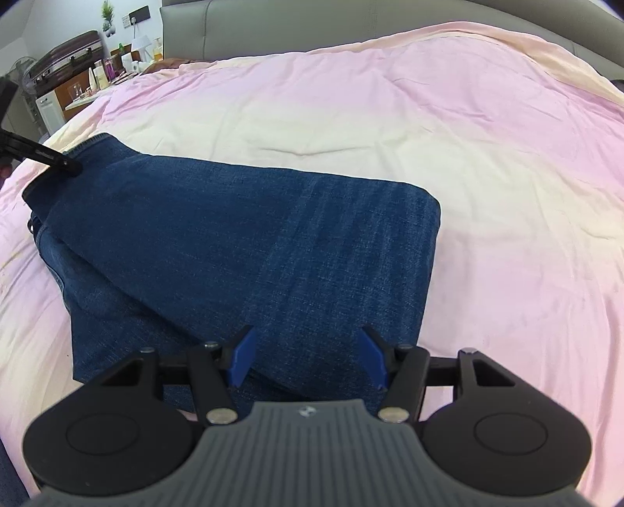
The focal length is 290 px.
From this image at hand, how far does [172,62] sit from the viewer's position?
0.866 m

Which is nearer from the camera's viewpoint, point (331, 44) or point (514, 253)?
point (514, 253)

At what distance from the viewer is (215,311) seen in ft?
0.565

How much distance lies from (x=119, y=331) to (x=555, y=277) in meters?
0.411

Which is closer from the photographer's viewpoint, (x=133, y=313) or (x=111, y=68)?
(x=133, y=313)

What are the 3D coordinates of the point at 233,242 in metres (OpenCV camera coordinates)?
(-0.052, -0.014, 0.205)

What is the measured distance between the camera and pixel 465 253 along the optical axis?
0.859 feet

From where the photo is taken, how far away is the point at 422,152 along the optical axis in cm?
35.2

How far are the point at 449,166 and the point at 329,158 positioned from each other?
0.512 feet

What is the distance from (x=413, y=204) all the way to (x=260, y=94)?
431mm

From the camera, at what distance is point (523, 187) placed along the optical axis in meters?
0.305

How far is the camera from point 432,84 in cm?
44.6

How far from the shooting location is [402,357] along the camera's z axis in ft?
0.296

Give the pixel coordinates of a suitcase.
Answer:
(70, 54)

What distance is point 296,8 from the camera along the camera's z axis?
67.1 centimetres

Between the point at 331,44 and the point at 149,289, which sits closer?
the point at 149,289

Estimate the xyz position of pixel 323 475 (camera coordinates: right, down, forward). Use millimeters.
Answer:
(3, 36, 41)

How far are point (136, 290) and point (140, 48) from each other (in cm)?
161.7
